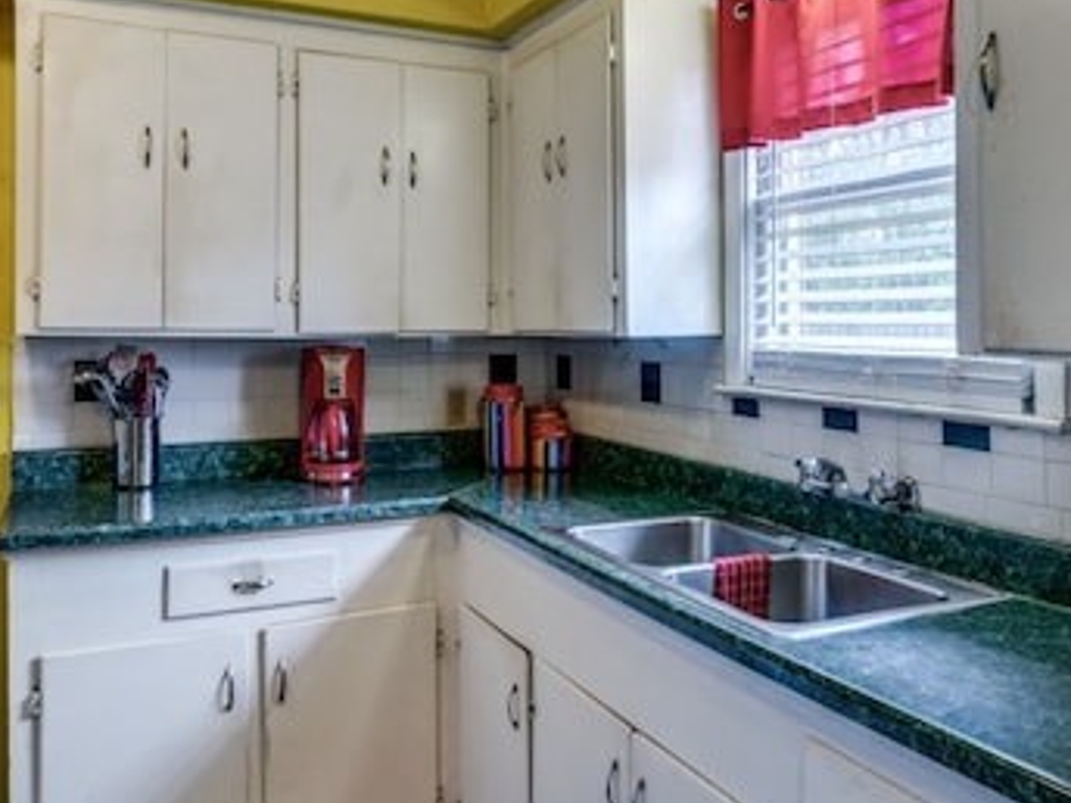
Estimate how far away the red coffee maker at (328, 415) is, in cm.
255.9
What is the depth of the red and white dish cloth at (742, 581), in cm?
183.3
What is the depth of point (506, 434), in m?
2.76
